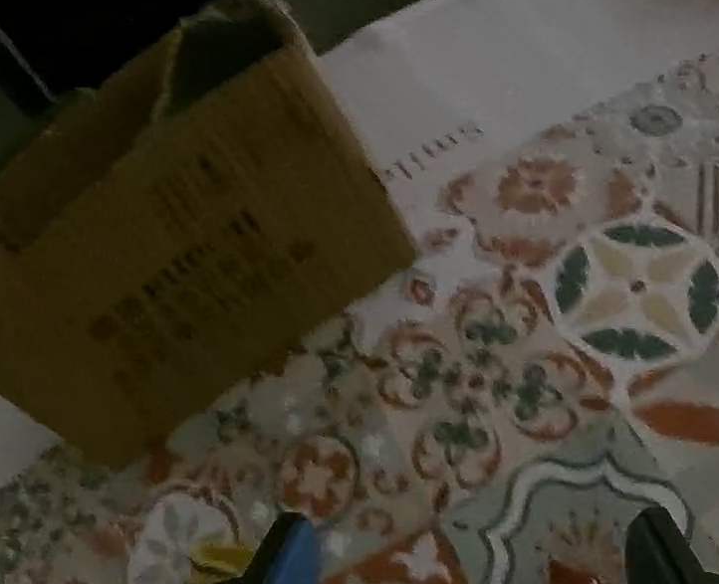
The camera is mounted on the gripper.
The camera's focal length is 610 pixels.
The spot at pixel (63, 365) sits 299 mm from the camera.
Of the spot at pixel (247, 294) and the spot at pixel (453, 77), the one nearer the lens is the spot at pixel (247, 294).
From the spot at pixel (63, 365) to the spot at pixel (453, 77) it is 354 mm.
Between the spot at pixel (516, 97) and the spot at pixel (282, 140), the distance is 216 mm.
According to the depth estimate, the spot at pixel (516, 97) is 418 mm from the camera.
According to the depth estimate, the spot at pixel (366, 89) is 516 mm from the camera.
